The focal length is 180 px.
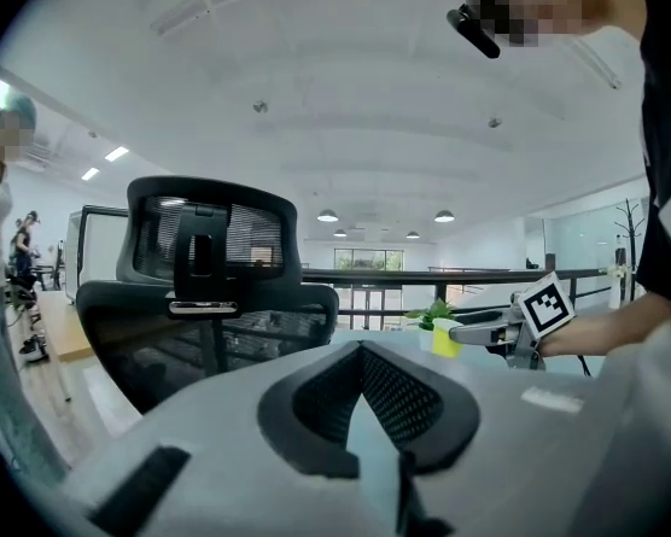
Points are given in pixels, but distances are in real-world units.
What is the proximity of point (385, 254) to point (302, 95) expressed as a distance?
5574 mm

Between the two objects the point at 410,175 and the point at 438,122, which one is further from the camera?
the point at 410,175

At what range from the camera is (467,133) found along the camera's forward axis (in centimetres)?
247.3

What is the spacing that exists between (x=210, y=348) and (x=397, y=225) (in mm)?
6627

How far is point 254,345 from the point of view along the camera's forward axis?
327 mm

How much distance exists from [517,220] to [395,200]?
11.978 feet

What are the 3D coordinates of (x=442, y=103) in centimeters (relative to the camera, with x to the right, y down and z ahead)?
(168.4, -271.1, 199.6)

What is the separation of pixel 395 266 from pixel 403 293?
1940 mm

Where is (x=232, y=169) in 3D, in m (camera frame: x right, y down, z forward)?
(-2.014, -1.842, 3.015)

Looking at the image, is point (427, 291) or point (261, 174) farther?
point (427, 291)

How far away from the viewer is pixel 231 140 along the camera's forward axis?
268.5cm

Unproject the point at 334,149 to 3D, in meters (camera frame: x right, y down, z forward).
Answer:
(-0.065, -2.730, 3.698)

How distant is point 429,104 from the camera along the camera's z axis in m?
2.100

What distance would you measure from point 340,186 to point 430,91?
3.816 meters

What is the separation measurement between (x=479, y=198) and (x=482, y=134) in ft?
7.239

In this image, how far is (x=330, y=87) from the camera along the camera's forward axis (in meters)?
2.069

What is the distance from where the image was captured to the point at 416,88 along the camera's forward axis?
72.95 inches

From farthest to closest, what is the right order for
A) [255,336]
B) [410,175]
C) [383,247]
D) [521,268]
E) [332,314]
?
[383,247], [410,175], [521,268], [332,314], [255,336]

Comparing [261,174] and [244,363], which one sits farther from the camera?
[261,174]

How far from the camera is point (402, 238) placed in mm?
6529

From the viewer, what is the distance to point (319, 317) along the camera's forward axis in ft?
1.282

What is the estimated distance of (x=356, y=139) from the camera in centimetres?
330.6

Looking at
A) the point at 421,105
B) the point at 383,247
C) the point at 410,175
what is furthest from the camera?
the point at 383,247
